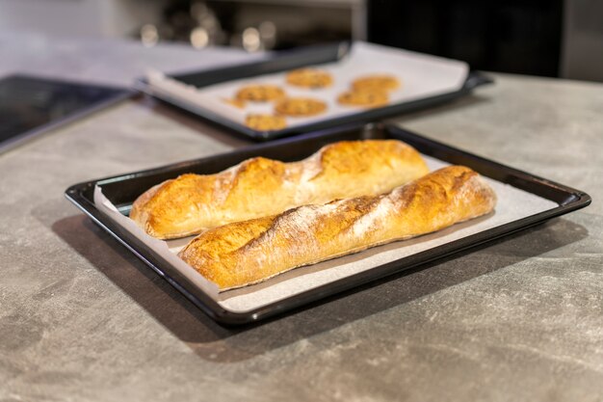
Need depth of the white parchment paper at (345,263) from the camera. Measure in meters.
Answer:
1.15 m.
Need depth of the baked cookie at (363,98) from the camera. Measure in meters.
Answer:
1.76 m.
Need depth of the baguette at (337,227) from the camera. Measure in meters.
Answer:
1.15 m.
